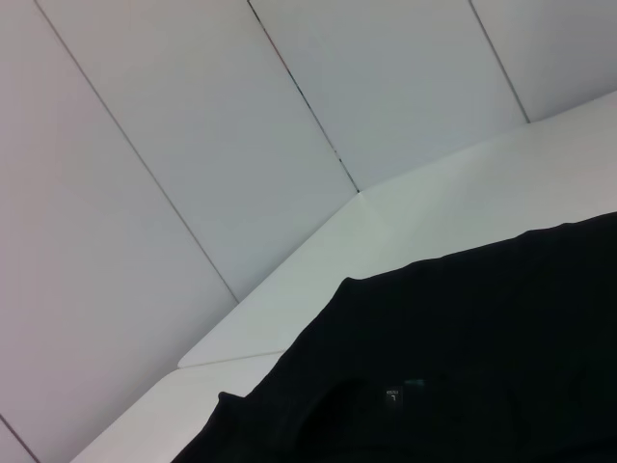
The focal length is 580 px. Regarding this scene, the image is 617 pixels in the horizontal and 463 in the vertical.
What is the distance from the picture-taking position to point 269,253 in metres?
1.131

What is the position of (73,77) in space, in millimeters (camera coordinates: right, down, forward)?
(-390, -253, 956)

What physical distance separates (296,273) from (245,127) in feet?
1.078

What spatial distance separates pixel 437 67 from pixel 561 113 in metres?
0.227

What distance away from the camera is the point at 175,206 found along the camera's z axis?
1.024 meters

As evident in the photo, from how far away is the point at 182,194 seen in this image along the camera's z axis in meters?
1.037

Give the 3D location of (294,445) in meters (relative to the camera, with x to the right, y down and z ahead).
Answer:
(-0.016, 0.175, 0.485)

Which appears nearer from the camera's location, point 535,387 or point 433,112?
point 535,387

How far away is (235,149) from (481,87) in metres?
0.463

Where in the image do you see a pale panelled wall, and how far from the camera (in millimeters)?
(242, 126), 1144 millimeters

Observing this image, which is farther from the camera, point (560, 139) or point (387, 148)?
point (387, 148)

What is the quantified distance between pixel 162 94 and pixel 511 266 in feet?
2.393

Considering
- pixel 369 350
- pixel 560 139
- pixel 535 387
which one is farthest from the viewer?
pixel 560 139

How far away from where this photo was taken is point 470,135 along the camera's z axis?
1.081 metres

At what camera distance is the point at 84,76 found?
96.9 cm

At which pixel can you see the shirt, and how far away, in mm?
[463,358], 466 mm

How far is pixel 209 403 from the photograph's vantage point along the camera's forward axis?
0.694 meters

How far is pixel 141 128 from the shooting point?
3.321 feet

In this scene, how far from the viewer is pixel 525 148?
0.898 m
